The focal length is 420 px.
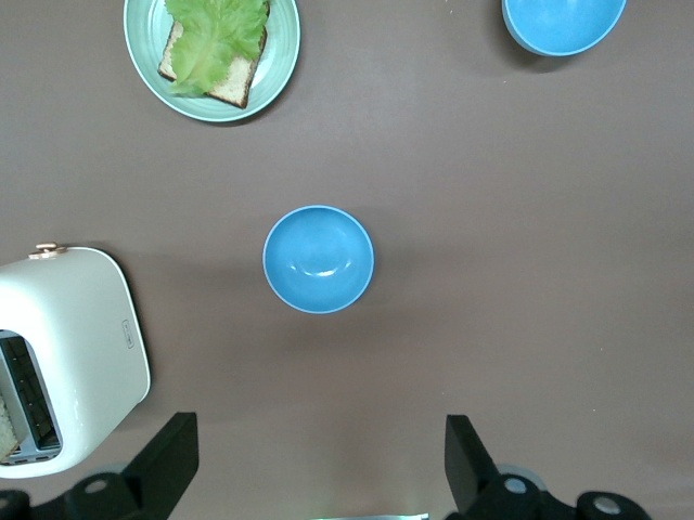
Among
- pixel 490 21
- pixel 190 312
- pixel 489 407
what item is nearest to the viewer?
pixel 490 21

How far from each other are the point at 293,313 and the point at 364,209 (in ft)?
0.563

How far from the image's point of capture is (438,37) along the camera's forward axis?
1.633ft

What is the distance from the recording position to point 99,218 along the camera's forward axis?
54.2 cm

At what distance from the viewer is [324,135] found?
522 mm

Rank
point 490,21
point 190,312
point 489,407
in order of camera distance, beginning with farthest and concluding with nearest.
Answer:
point 489,407 > point 190,312 > point 490,21

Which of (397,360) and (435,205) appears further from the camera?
(397,360)

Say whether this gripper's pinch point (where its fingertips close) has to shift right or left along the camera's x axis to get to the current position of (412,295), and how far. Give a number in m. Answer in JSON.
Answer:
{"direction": "right", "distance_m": 0.095}

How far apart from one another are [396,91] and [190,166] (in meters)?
0.273

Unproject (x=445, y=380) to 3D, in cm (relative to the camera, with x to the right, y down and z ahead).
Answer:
(13.6, 16.7, 60.2)

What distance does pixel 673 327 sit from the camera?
0.587 m

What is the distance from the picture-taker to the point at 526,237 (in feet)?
1.821

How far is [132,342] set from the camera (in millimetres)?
546

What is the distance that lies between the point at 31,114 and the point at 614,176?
0.735 metres

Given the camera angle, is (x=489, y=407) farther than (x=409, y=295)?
Yes

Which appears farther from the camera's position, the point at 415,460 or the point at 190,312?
the point at 415,460

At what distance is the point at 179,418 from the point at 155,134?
47.2cm

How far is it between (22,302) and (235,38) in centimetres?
35.1

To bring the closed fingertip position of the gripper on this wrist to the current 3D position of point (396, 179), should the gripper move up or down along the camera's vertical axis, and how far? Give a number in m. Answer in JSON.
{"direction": "up", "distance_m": 0.171}

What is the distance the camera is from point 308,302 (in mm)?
532

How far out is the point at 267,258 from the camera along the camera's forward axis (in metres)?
0.515

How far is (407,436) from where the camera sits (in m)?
0.622

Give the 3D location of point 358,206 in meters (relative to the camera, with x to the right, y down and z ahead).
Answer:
(0.010, -0.075, 0.543)

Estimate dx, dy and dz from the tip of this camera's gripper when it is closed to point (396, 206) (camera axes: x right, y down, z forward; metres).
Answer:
(0.070, -0.138, 0.379)

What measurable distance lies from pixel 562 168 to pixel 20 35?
0.677 m

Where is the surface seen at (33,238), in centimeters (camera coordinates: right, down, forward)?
(-41.7, -3.4, 54.8)

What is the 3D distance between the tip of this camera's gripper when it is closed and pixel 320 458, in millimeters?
520
